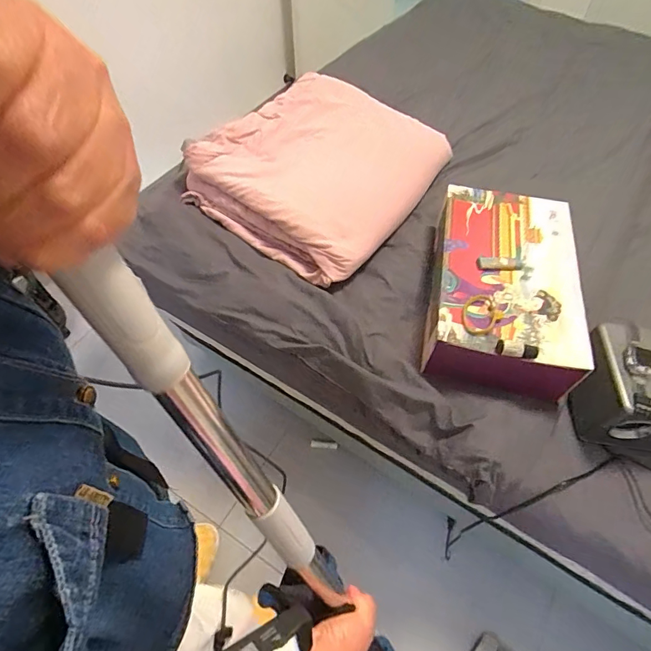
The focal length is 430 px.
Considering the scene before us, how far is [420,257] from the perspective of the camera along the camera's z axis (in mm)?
933

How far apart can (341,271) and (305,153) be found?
341 millimetres

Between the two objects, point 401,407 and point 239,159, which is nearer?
point 401,407

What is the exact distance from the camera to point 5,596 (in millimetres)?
149

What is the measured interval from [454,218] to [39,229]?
32.26 inches

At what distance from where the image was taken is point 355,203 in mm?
923

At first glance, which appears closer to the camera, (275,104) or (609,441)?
(609,441)

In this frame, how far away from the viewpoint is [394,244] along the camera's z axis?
0.957 m

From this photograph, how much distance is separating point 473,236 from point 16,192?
79.2cm

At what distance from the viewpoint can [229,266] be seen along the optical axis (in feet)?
2.802

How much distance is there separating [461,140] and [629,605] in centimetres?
118.6

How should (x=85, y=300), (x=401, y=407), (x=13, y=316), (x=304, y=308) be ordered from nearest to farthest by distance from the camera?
(x=85, y=300), (x=13, y=316), (x=401, y=407), (x=304, y=308)

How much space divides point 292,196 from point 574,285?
0.563 metres

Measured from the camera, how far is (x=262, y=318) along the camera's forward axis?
2.685 feet

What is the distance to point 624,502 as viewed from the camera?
0.678m

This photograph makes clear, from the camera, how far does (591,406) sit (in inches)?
28.00

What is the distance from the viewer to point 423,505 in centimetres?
112.5

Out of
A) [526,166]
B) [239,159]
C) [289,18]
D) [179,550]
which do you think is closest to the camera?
[179,550]

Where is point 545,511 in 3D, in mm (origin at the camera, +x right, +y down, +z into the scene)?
(360, 304, 700)

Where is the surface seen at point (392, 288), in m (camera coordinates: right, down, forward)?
(0.135, -0.075, 0.861)

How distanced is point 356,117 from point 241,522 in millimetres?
1087

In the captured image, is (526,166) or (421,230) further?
(526,166)

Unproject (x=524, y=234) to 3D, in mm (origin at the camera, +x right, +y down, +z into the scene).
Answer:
(390, -178, 840)
